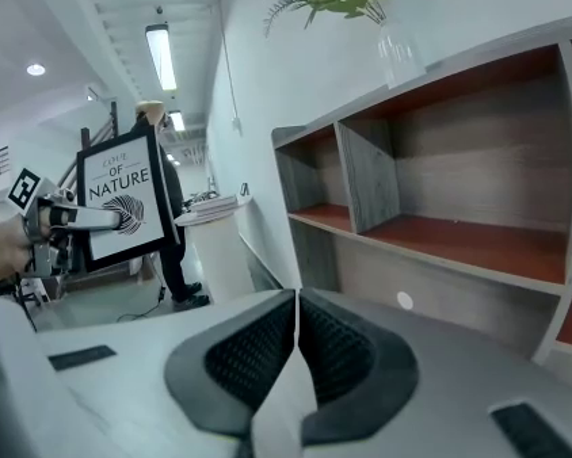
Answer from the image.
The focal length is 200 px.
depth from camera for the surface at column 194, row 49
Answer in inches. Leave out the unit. 70.4
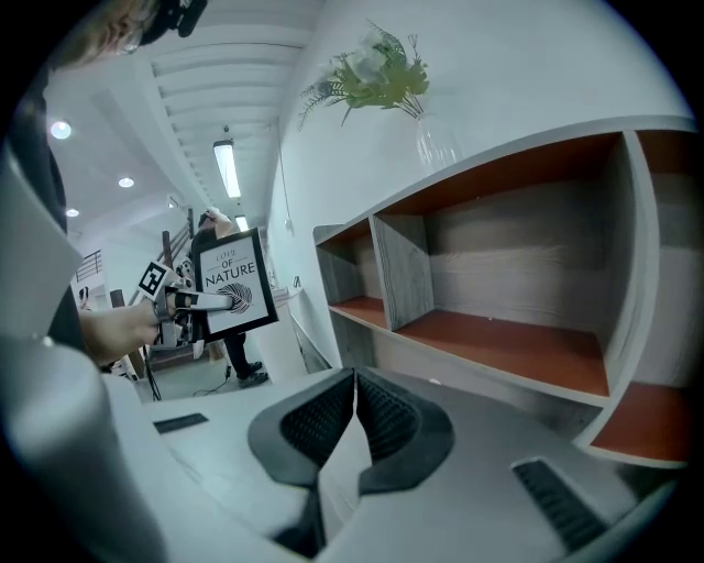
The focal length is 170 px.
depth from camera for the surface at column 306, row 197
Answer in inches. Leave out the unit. 36.3
